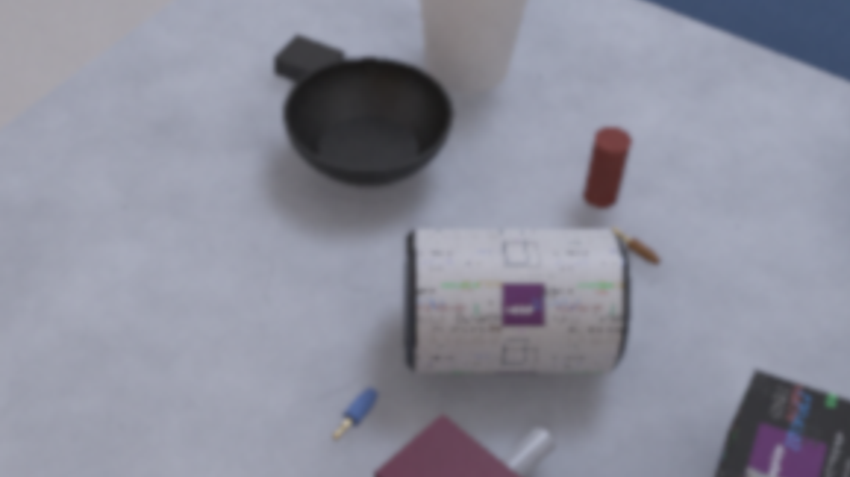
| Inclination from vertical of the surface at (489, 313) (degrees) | 41 |
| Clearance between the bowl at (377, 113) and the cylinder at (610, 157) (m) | 0.082 |
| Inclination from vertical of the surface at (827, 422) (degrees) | 90 |
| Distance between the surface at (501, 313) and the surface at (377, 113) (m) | 0.219 |
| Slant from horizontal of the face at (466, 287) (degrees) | 29 |
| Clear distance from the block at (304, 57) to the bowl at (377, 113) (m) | 0.024 |
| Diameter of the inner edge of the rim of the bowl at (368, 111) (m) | 0.097 |
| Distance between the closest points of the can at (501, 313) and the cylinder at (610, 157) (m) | 0.068 |
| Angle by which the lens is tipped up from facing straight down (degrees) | 43 |
